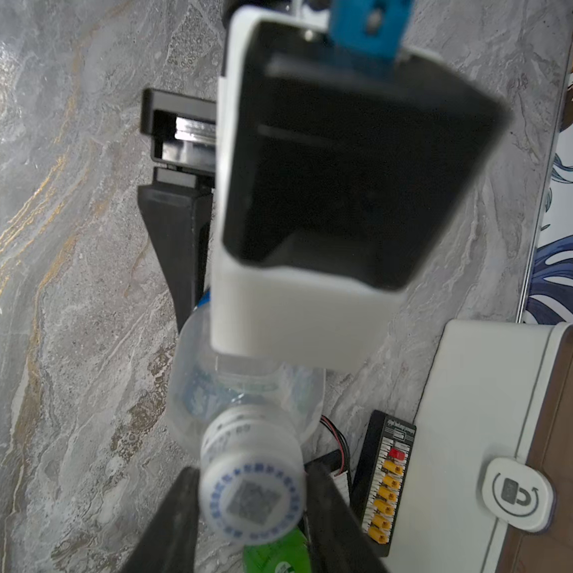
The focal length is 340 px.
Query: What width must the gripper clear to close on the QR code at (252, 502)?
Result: 10 mm
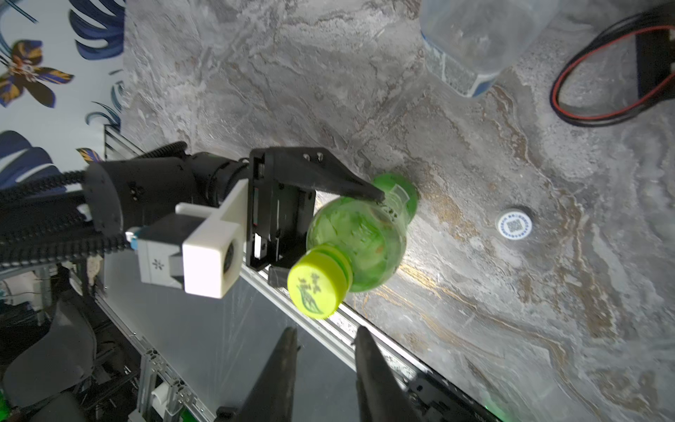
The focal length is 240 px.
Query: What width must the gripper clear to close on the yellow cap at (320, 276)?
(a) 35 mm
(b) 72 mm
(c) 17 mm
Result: (a)
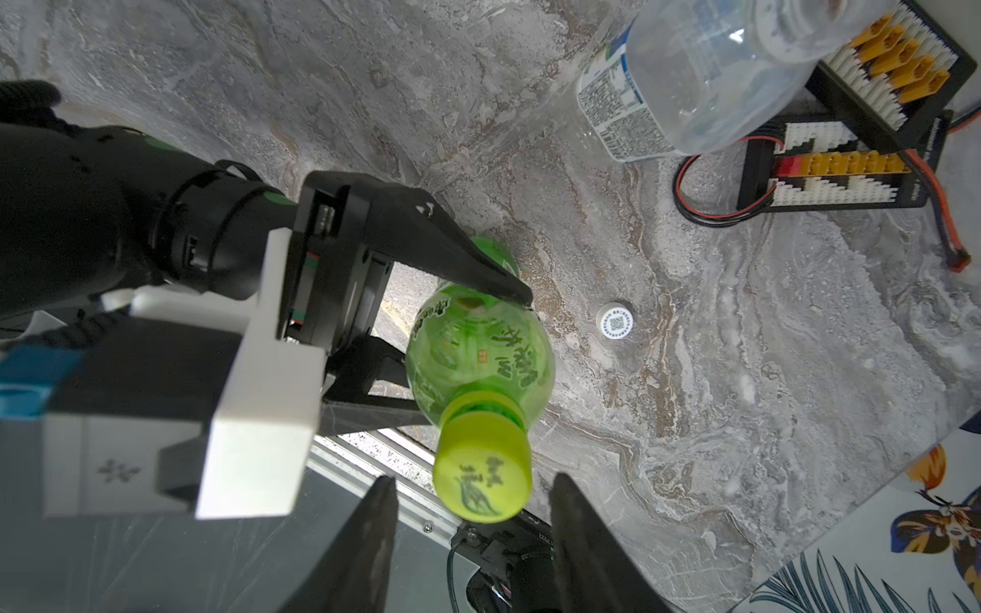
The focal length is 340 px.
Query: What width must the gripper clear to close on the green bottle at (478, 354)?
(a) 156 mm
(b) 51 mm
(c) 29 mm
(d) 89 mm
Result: (b)
